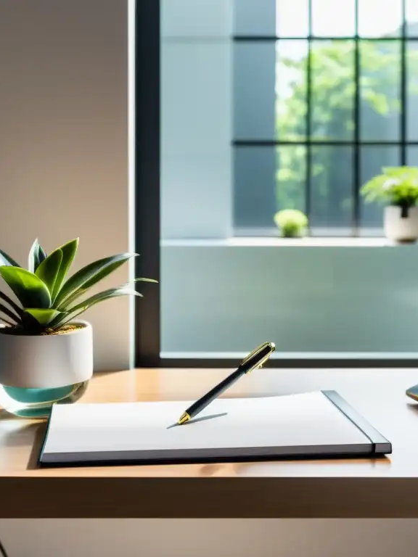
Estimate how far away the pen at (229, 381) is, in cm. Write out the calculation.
Opposite edges: (181, 424), (274, 343)
Real size across the line of sight ≈ 16.3 cm
Size in the image = √((274 − 181)² + (424 − 343)²) = 123 px
Focal length ≈ 750 px
Distance from the camera = focal length × real size / size in the image = 750 × 16.3 / 123 = 99.4 cm
